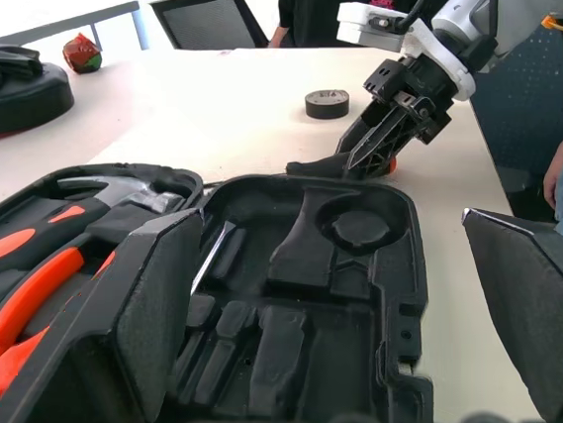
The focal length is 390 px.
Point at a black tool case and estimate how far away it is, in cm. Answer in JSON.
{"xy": [297, 329], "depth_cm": 18.7}
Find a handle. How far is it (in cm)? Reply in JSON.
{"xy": [48, 277], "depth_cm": 22.1}
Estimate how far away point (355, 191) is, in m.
0.271
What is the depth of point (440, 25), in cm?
28.4
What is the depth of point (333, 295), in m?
0.212
